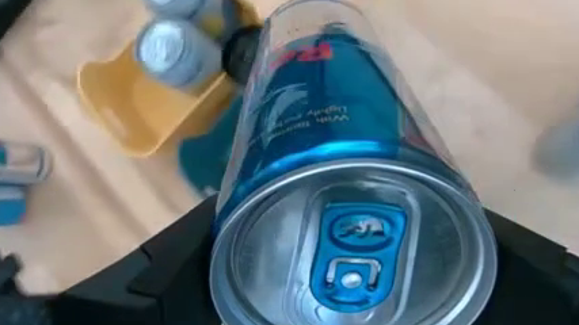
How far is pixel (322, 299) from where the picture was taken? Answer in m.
0.08 m
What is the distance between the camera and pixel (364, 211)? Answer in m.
0.07 m
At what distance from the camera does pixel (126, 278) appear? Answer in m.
0.06 m
